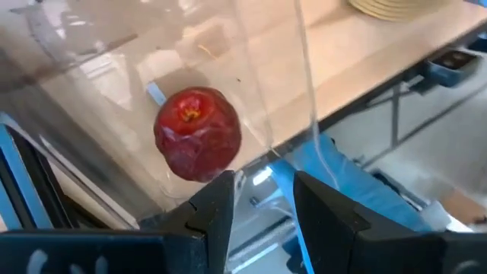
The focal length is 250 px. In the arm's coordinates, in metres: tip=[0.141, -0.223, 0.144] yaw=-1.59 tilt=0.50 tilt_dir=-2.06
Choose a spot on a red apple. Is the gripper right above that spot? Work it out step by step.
Red apple: at (196, 125)
Where the gripper would land: (197, 95)
Error right in the image ≈ -0.007 m
Error up in the image ≈ -0.017 m
Image right, in the arm's axes = (cos(yaw), sin(yaw)) = (cos(-1.59), sin(-1.59)) = (-0.019, -1.000)
Image up, in the arm's axes = (-sin(yaw), cos(yaw)) = (1.000, -0.019)
Move = error right × image right + error up × image up = -0.007 × (-0.019, -1.000) + (-0.017) × (1.000, -0.019) = (-0.017, 0.007) m
Target = tip + move = (0.141, -0.223) + (-0.017, 0.007) = (0.124, -0.216) m
Distance to move = √((-0.017)² + 0.007²) = 0.018 m
Lined up (within 0.02 m)? 0.018 < 0.02, so yes
